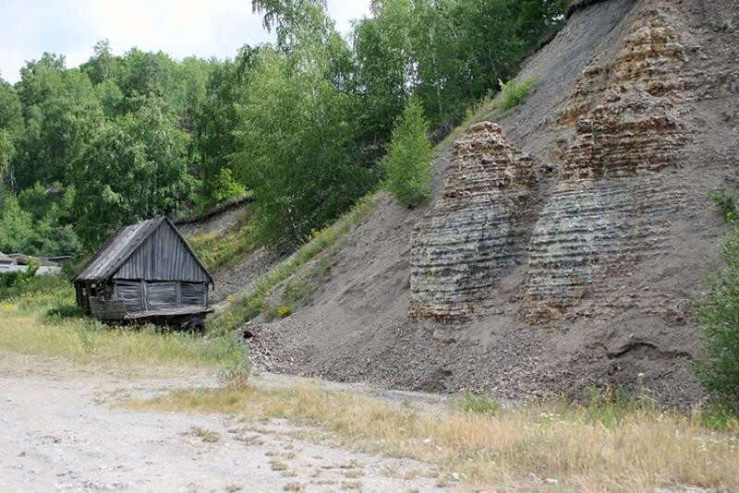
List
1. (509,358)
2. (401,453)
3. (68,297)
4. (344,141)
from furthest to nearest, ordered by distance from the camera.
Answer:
1. (68,297)
2. (344,141)
3. (509,358)
4. (401,453)

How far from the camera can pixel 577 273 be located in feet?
52.9

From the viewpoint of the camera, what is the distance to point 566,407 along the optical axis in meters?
13.4

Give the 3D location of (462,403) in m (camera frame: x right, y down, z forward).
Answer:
(1.66, 2.82, 13.45)

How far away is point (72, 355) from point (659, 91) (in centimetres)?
1837

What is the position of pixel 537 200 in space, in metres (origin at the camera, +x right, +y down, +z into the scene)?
(4.26, -1.16, 19.09)

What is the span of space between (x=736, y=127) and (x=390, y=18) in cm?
2353

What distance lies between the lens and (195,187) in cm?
5631

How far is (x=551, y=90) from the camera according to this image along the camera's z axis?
1008 inches

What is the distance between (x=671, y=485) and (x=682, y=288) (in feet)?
24.9

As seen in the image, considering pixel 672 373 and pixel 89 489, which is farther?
pixel 672 373

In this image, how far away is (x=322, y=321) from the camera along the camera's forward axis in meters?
23.0

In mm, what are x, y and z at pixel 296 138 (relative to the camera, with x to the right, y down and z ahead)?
(-3369, -5042, 34906)

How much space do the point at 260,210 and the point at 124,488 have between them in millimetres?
30564

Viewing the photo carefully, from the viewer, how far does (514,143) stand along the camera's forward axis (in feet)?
76.2

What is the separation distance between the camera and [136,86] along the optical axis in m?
76.7

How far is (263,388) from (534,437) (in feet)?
26.1

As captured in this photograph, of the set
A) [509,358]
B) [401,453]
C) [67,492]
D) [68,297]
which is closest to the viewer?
[67,492]

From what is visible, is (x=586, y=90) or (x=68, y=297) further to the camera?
(x=68, y=297)

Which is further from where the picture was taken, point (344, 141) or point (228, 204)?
point (228, 204)

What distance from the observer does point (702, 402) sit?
12.2 meters

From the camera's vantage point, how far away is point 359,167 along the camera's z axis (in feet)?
115

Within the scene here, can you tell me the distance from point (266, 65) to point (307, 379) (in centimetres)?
2780
